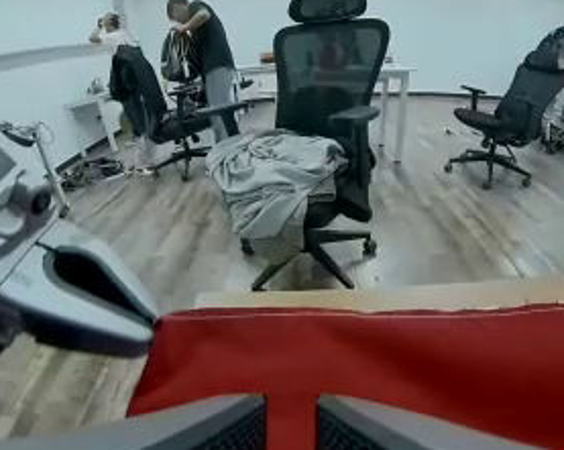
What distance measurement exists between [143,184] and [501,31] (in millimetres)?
6247

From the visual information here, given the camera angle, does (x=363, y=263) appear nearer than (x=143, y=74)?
Yes

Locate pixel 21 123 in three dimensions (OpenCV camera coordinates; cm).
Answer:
(-269.3, -109.2, 260.2)

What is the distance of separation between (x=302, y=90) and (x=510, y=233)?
4.577 feet

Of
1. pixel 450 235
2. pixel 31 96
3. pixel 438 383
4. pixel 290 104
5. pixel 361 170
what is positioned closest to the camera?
pixel 438 383

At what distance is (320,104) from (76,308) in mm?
1255

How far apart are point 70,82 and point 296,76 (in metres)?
3.61

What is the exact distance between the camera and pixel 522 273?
1.25 m

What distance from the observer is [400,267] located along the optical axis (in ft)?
4.58

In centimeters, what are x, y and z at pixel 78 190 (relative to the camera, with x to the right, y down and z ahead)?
(-198.2, -35.9, 271.1)

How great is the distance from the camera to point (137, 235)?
1.89m

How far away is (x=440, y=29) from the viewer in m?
4.49

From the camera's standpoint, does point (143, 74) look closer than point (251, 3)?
Yes

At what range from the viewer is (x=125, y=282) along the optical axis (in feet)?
0.68

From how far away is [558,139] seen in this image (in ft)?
8.63

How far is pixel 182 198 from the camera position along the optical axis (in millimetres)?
2288

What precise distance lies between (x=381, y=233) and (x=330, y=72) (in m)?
0.89

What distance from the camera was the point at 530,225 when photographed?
1.58 m

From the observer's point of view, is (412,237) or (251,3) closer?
(412,237)

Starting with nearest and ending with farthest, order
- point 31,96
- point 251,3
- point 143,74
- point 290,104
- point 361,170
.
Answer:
point 361,170, point 290,104, point 143,74, point 31,96, point 251,3

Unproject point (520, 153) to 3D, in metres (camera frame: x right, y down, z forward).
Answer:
(2.396, -0.757, 2.625)

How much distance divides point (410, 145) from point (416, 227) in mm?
1526

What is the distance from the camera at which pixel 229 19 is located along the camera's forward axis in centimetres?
474.2
